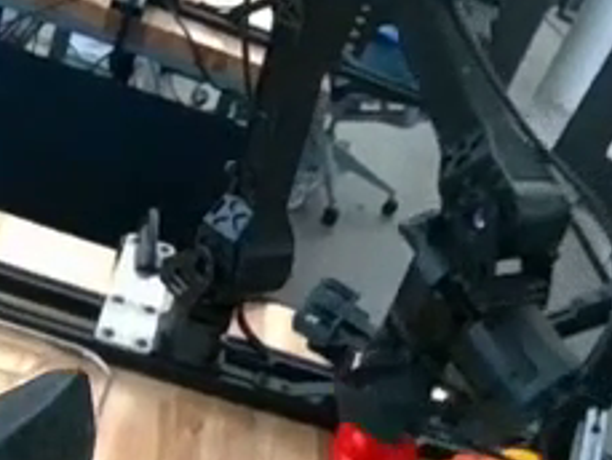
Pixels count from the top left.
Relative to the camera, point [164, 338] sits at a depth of 78cm.
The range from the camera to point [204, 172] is 172cm.
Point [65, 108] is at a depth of 168cm.
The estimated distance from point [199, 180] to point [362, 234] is 153cm.
